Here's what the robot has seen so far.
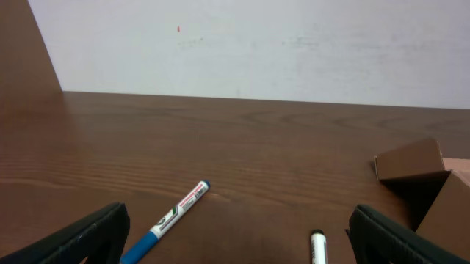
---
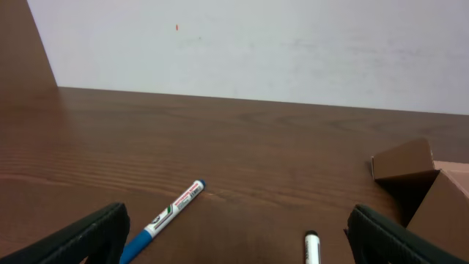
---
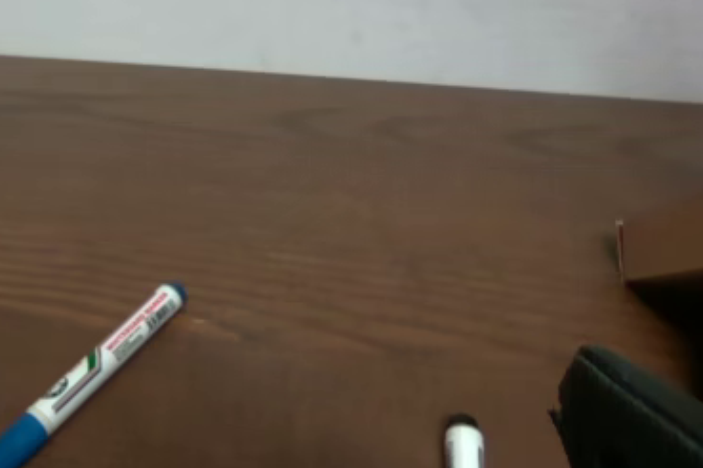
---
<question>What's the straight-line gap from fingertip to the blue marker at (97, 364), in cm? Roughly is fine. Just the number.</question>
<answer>22</answer>
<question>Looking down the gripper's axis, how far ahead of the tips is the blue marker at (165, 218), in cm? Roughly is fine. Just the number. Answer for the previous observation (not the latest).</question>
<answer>14</answer>
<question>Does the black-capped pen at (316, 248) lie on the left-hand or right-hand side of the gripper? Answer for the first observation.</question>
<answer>right</answer>
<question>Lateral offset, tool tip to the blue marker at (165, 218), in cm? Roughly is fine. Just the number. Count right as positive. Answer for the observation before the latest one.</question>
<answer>-8</answer>
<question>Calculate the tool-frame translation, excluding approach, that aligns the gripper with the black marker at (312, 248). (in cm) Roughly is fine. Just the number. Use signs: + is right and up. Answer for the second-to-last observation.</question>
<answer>[8, -15]</answer>
